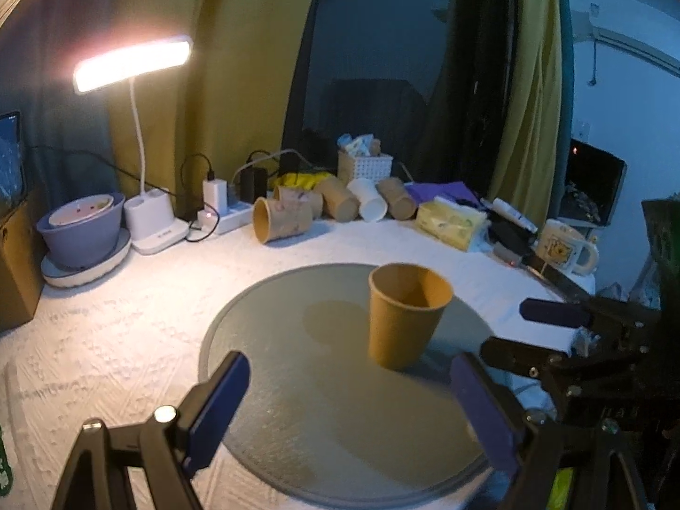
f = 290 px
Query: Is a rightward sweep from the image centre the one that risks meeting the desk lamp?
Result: no
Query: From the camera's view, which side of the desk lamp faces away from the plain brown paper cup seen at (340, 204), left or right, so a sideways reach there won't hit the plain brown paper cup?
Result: left
